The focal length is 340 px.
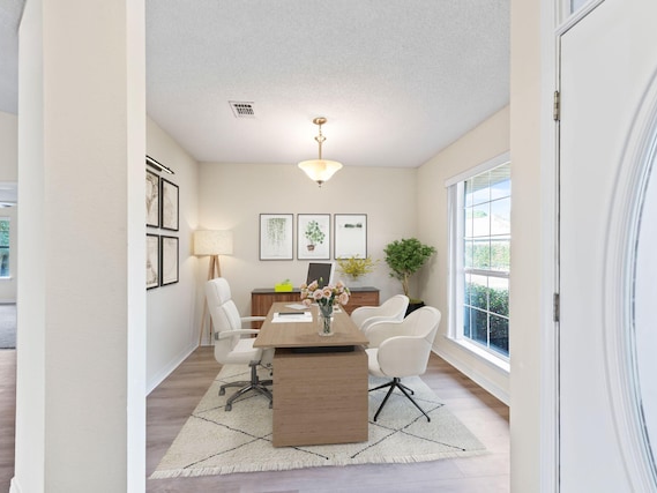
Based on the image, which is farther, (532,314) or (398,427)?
(398,427)

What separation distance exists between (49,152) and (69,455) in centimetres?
97

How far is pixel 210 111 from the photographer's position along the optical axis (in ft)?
10.1

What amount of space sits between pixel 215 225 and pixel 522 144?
434cm

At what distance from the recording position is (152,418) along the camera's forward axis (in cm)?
268

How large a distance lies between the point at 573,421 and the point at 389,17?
202 cm

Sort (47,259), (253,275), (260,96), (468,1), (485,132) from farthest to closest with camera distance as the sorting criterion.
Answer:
(253,275) → (485,132) → (260,96) → (468,1) → (47,259)

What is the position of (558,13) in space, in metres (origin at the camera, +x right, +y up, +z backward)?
(0.77, 0.78, -1.13)

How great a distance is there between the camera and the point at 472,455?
7.23 feet

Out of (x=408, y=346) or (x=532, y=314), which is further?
(x=408, y=346)

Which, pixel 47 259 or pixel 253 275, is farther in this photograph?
pixel 253 275

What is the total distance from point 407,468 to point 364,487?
0.33m

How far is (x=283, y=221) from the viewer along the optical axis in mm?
5003

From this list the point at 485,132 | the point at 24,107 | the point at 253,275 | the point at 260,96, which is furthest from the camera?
the point at 253,275

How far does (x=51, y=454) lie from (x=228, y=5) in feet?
6.81

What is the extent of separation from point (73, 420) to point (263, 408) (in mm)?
1976

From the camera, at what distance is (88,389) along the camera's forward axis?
1.08 metres

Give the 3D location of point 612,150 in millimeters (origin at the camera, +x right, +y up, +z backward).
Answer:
(759, 256, -898)

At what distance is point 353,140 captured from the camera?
12.8ft

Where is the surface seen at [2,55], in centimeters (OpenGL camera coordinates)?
(-212, 124, -218)

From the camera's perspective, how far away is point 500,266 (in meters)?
3.36

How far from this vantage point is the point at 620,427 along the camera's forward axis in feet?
2.89

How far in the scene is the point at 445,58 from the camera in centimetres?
222
